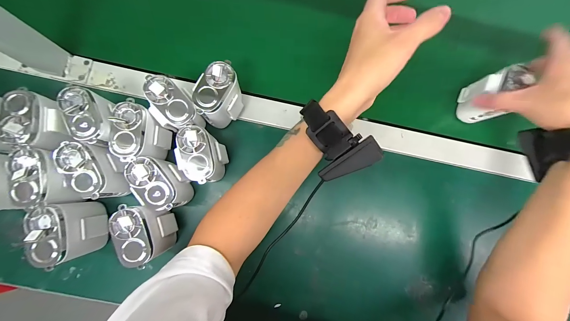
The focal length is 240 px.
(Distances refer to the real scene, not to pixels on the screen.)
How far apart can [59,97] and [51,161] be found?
0.07 m

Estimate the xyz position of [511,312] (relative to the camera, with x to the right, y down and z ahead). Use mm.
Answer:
(271, 182, 289)

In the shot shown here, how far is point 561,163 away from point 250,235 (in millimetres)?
352

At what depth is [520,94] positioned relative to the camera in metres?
0.30

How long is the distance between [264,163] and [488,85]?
34.8 centimetres

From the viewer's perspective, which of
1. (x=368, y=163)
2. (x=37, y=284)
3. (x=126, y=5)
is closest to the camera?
(x=368, y=163)

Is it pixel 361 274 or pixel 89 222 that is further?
pixel 361 274

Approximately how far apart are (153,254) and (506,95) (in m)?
0.48

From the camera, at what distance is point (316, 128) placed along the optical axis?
9.28 inches

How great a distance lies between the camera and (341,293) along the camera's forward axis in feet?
1.18

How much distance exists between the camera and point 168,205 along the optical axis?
0.930ft

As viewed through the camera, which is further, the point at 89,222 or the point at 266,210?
the point at 89,222

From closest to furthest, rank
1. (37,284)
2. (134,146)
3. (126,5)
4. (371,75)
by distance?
(371,75)
(134,146)
(37,284)
(126,5)

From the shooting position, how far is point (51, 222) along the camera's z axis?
272 millimetres

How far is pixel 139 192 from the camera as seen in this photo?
28.3 cm

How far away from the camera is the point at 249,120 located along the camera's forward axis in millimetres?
376

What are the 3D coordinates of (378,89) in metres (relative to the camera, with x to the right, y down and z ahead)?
(0.089, -0.068, 0.230)

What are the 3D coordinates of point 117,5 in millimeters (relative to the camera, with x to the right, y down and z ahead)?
(-288, -266, 414)

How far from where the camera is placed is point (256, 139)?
392mm

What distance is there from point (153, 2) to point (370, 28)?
17.83 inches

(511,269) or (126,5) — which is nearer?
(511,269)

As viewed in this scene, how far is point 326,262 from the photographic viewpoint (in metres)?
0.37

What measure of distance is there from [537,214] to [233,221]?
351 mm
